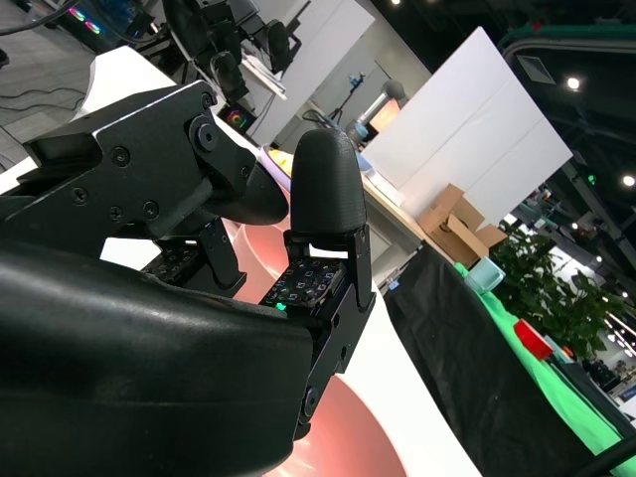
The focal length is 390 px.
1. Depth check: which is nearer the camera, the point at (450, 382) or the point at (542, 173)?
the point at (450, 382)
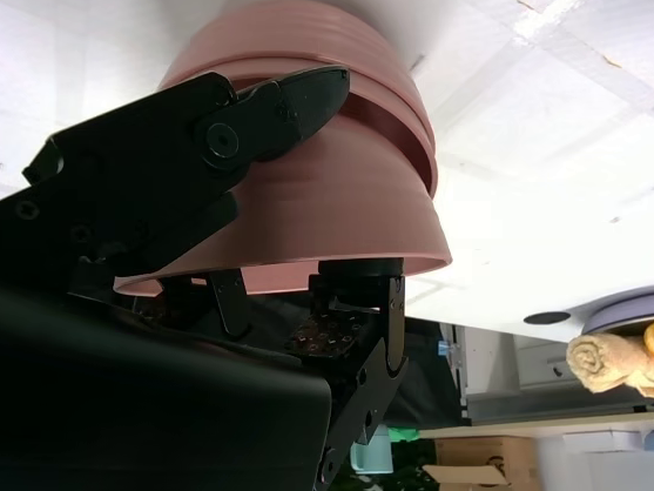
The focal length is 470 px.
2. Depth check: which is nearer the camera, the point at (491, 392) or the point at (96, 416)?
the point at (96, 416)
